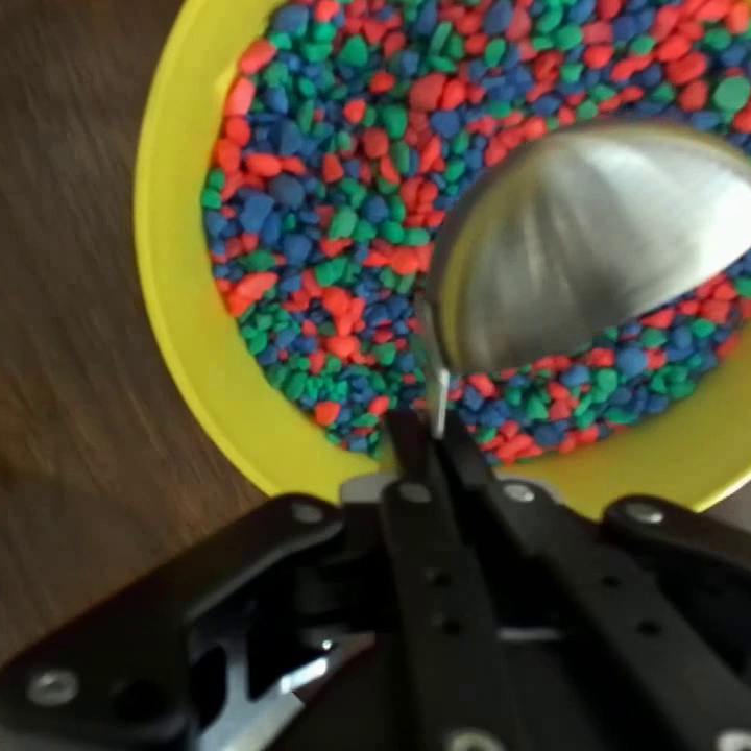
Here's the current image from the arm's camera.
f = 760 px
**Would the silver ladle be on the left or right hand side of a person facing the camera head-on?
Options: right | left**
left

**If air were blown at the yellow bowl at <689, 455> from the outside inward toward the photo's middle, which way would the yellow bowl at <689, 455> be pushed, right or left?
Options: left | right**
left

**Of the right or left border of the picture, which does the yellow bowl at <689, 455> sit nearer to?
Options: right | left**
right

